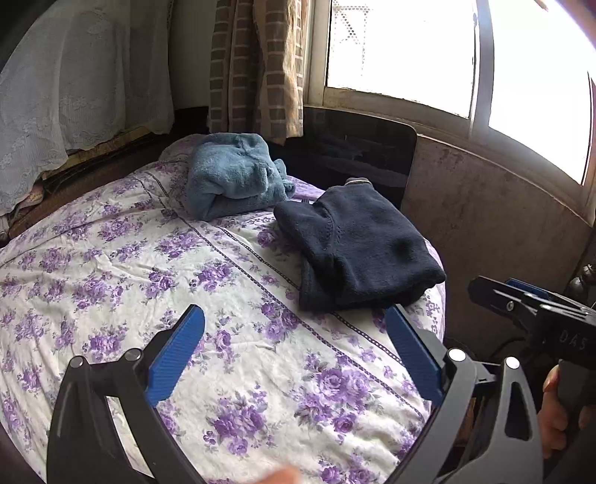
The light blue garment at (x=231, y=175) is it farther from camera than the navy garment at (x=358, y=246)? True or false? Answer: True.
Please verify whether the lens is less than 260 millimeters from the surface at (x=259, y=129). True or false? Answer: False.
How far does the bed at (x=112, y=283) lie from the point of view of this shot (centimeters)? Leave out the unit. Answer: 23.1
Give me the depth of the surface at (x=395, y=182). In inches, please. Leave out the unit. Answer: 23.5
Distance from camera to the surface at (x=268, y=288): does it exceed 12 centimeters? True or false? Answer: True.
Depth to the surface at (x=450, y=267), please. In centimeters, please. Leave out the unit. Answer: 62.8
